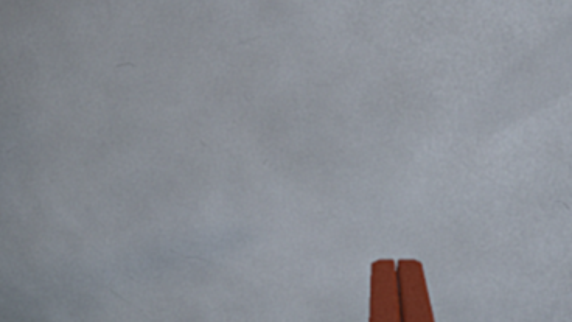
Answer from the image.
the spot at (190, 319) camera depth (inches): 8.6
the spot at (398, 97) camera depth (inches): 5.1
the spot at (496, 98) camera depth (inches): 4.8
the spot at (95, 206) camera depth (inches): 7.3
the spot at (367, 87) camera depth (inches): 5.2
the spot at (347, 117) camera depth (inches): 5.4
